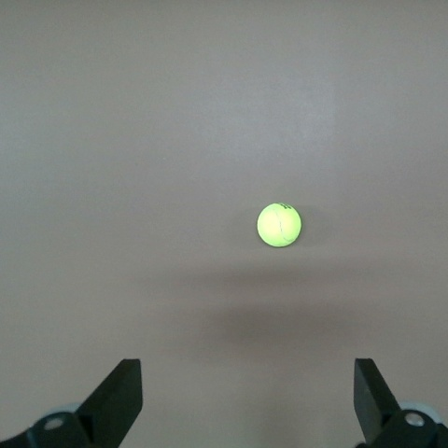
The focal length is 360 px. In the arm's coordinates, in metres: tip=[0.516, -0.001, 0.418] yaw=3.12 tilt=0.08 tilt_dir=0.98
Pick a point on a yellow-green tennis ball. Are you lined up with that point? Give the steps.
Yellow-green tennis ball: at (280, 223)
Going straight down, the gripper lands at: (276, 231)
Gap right in the picture ≈ 0.007 m
Gap up in the picture ≈ 0.011 m
Picture right, in the arm's axes = (cos(yaw), sin(yaw)) = (cos(3.12), sin(3.12)) = (-1.000, 0.022)
Picture up, in the arm's axes = (-sin(yaw), cos(yaw)) = (-0.022, -1.000)
Move = gap right × picture right + gap up × picture up = 0.007 × (-1.000, 0.022) + 0.011 × (-0.022, -1.000) = (-0.007, -0.011) m
Target = tip + move = (0.516, -0.001) + (-0.007, -0.011) = (0.509, -0.012) m
Distance to move = √((-0.007)² + (-0.011)²) = 0.013 m
Lined up (within 0.02 m)? 0.013 < 0.02, so yes
